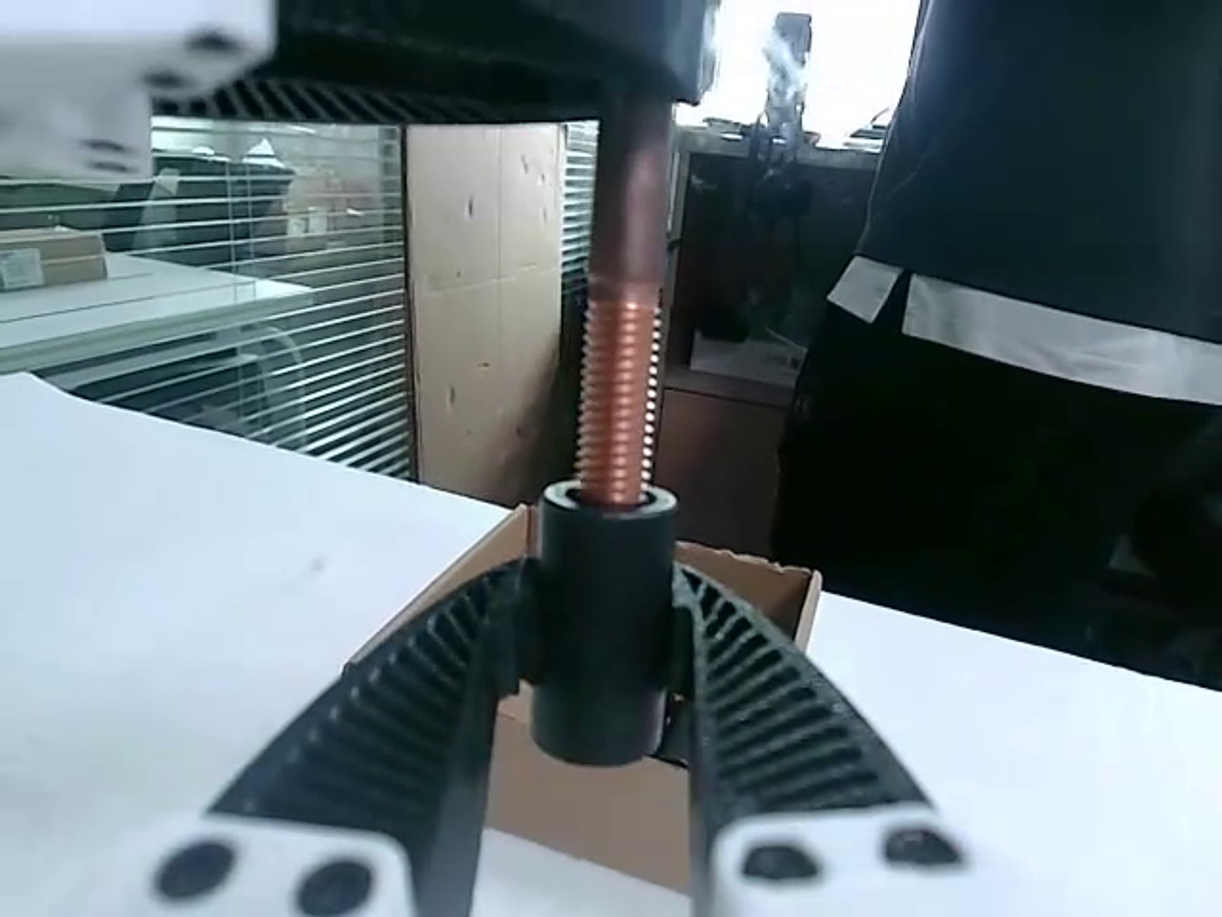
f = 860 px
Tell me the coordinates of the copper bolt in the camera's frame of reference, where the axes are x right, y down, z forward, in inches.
(0.0, -1.8, 4.7)

